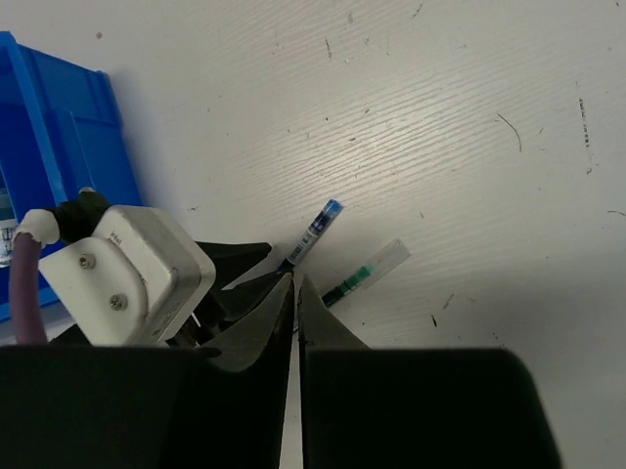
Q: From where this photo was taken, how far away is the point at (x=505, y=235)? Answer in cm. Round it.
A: About 25 centimeters
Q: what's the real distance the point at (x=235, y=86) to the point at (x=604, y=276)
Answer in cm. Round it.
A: About 29 centimeters
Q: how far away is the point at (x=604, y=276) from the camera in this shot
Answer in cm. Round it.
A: About 23 centimeters
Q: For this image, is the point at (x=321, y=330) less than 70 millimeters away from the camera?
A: No
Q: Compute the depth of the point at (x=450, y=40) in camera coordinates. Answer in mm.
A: About 247 millimeters
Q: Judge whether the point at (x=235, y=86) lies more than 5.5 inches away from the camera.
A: Yes
